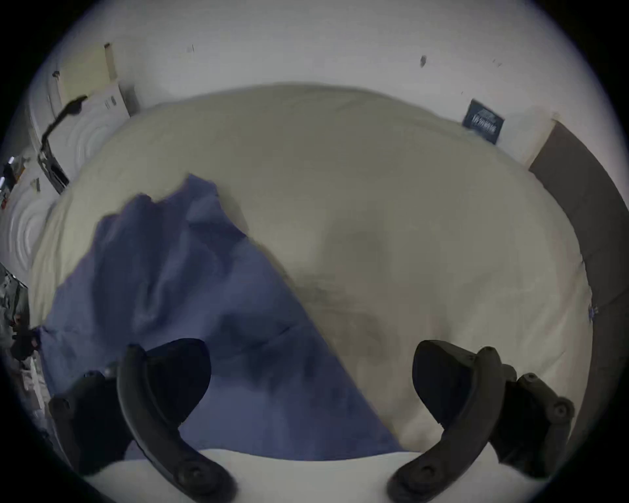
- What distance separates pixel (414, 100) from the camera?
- 24.2 centimeters from the camera.
